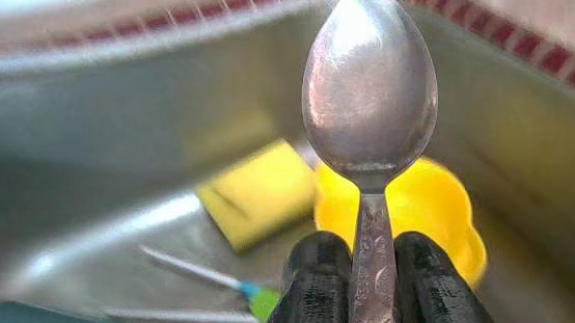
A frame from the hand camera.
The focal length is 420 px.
Using clock directions with 12 straight ahead, is the yellow bowl at 442,208 nearer 9 o'clock or 3 o'clock for someone behind the camera facing the same way?
A: 3 o'clock
B: 9 o'clock
-> A
To spot the yellow bowl at 442,208 near the end of an edge-to-edge sweep of the photo, should the sweep begin at the left or right edge?
A: right
B: left
-> B
